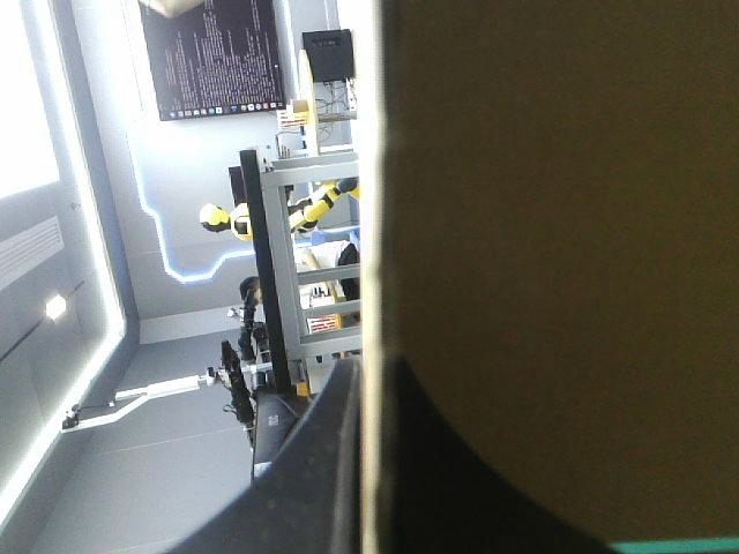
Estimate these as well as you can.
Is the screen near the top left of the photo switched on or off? The screen is switched on and is showing lines of text.
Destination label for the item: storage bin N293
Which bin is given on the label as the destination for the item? Bin N293
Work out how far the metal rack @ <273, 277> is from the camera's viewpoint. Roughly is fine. 1.5 m
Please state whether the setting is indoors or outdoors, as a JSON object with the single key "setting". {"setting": "indoors"}
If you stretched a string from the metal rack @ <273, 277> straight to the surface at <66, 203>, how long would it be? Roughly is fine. 3.1 m
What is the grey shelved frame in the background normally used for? Storing or holding items
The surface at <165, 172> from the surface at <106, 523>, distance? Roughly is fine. 2.4 m
